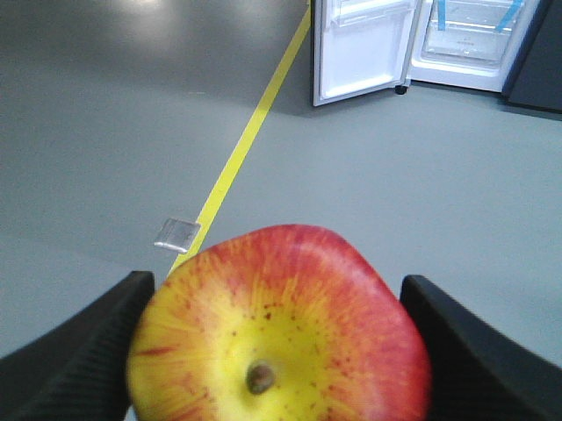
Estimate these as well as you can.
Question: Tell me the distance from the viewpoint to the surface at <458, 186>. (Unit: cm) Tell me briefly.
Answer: It's 146 centimeters away.

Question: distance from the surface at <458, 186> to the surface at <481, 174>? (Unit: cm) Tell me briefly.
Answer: 10 centimeters or so.

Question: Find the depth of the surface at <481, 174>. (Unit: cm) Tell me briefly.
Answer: 148 centimeters from the camera.

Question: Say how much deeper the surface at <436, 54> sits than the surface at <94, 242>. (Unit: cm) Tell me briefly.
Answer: About 31 centimeters.

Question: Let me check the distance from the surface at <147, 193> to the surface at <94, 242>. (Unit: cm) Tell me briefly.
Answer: Roughly 24 centimeters in a straight line.

